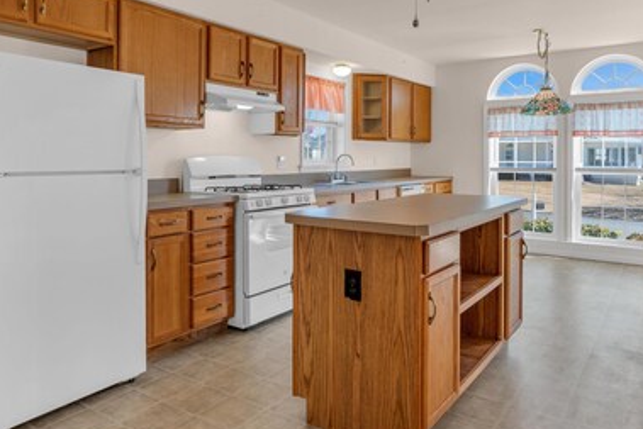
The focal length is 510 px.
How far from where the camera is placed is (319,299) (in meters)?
2.33

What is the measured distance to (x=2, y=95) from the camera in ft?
7.25

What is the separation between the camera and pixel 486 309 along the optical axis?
308cm

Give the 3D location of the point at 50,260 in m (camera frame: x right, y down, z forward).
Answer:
(-1.26, 0.20, 2.45)

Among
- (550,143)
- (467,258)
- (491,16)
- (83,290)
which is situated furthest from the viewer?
(550,143)

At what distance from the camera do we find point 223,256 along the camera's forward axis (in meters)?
3.61

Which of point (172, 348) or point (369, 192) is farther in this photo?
point (369, 192)

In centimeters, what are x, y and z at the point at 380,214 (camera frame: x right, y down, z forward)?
(27, -1, 231)

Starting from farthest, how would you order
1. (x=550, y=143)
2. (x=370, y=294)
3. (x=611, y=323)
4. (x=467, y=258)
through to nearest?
(x=550, y=143), (x=611, y=323), (x=467, y=258), (x=370, y=294)

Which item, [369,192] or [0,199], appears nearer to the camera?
[0,199]

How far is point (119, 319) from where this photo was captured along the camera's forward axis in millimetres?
2785

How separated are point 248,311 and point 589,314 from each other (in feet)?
8.59

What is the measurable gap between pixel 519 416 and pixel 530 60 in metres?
5.00

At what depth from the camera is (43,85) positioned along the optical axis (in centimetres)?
235

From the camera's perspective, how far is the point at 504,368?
9.99ft

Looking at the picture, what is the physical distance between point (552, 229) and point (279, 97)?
12.9 feet

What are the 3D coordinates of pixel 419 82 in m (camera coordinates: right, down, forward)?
(1.32, -1.78, 6.64)

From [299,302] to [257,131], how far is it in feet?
8.31

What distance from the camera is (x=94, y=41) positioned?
10.2 feet

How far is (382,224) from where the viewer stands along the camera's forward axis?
202 cm

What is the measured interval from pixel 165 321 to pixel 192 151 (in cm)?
144

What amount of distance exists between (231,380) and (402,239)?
147cm

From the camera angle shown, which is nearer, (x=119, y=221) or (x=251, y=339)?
(x=119, y=221)
